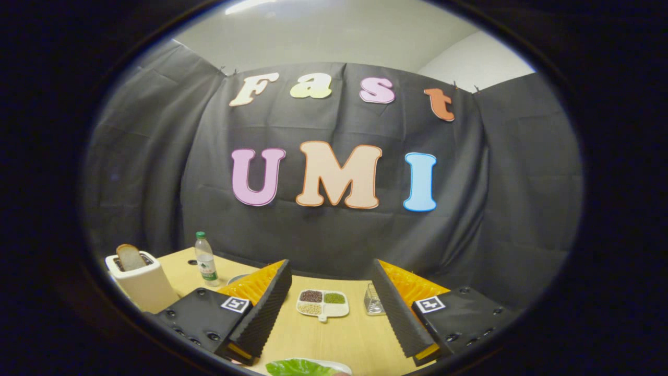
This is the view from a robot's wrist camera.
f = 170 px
The image puts the spot at (x=393, y=253) at a depth of 729 mm.
Along the camera's viewing axis, the spot at (x=376, y=306) is 389 mm out.
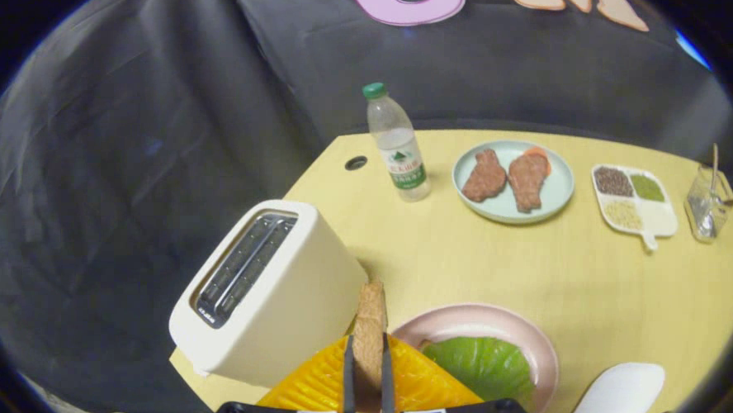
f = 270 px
The image puts the spot at (x=473, y=397) at a depth of 69 mm.
Along the camera's viewing axis, the spot at (x=251, y=363) is 186 mm out.
